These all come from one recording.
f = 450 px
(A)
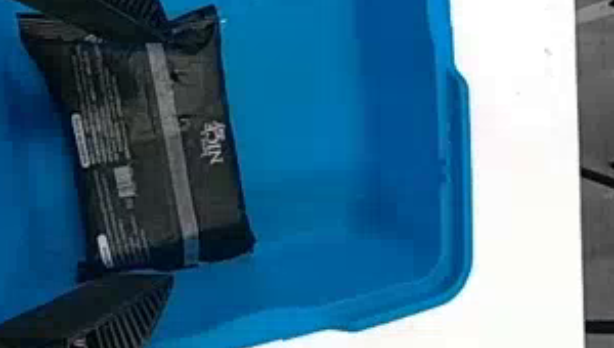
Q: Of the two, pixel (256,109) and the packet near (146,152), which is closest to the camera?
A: The packet near (146,152)
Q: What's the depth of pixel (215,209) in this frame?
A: Approx. 230 mm
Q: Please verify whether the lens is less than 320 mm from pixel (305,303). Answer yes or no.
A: Yes
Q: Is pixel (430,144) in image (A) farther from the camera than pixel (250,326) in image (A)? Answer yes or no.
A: Yes
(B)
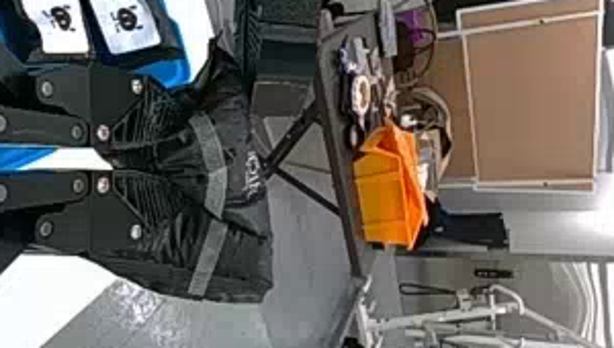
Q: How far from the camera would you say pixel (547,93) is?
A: Approx. 3081 mm
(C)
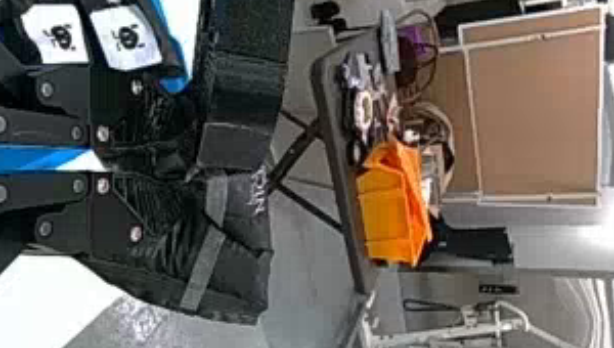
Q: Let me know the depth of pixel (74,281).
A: Approx. 477 mm
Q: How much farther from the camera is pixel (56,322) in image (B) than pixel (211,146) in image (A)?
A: 241 mm
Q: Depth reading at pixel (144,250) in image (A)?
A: Approx. 217 mm
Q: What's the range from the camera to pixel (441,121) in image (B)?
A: Approx. 3084 mm
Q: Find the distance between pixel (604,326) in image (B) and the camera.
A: Approx. 4429 mm
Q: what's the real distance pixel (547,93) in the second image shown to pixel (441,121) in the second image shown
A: Approx. 812 mm
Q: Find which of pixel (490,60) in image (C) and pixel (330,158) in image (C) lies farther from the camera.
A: Pixel (490,60) in image (C)
